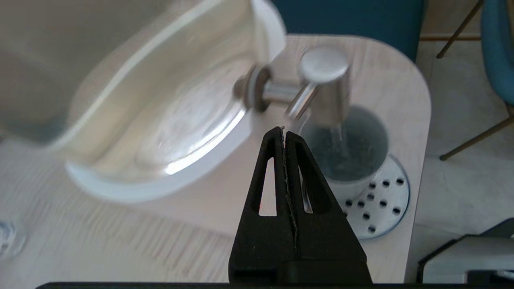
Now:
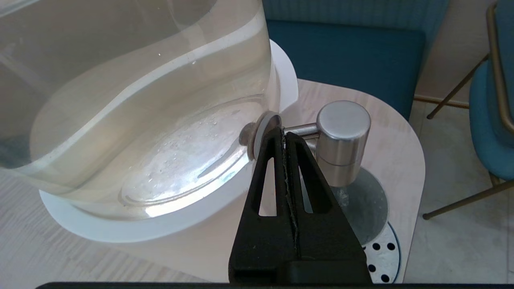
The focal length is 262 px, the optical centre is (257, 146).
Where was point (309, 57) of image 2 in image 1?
[305, 12]
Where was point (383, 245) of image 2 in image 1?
[392, 182]
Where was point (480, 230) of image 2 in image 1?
[499, 163]
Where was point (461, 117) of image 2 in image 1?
[474, 51]
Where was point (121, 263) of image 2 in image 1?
[154, 233]
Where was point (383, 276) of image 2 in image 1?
[394, 208]
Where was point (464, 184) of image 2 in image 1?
[480, 119]
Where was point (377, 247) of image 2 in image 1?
[387, 184]
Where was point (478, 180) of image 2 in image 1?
[495, 112]
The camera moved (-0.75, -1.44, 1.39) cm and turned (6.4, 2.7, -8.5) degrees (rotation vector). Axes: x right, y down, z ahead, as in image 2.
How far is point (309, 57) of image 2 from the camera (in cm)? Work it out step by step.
In image 1: (305, 12)
Lens distortion: small
Corrected for the turn = (305, 12) rotated by (-6.4, -2.7, 8.5) degrees = (307, 55)
Shift in x = 307 - 309 = -2 px, too small to triangulate
Depth by eye ~ 104.4 cm
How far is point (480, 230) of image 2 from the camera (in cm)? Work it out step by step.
In image 1: (499, 163)
Lens distortion: small
Corrected for the turn = (499, 163) rotated by (-6.4, -2.7, 8.5) degrees = (475, 226)
Shift in x = 475 - 480 = -5 px, too small to triangulate
Depth by eye ~ 96.4 cm
